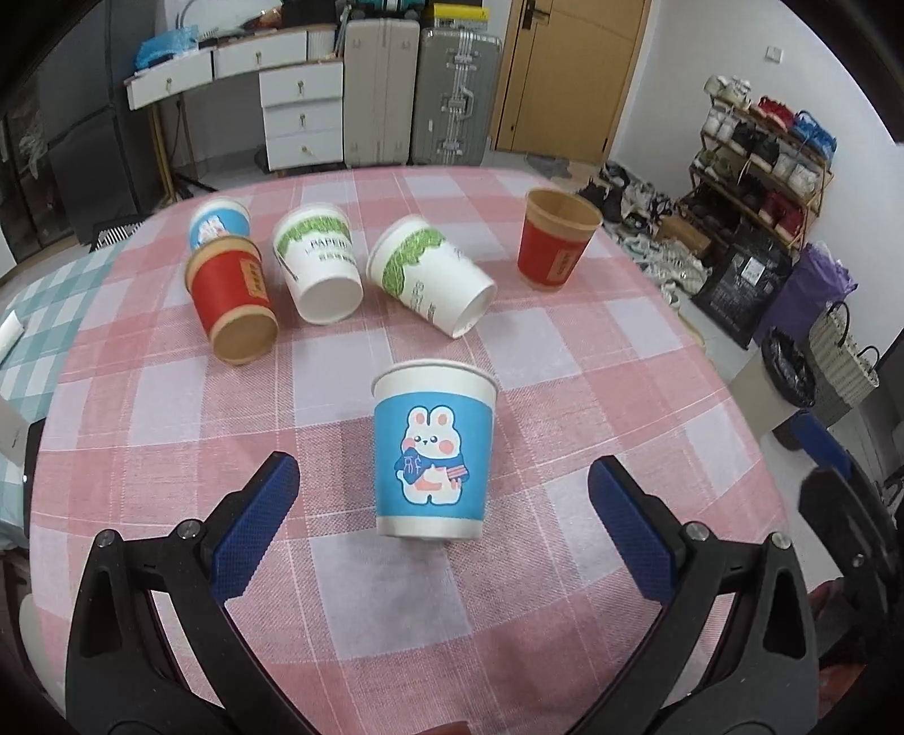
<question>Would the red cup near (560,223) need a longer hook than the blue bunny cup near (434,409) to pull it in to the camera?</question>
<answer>yes</answer>
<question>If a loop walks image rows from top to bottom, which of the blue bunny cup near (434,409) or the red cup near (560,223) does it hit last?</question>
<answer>the blue bunny cup</answer>
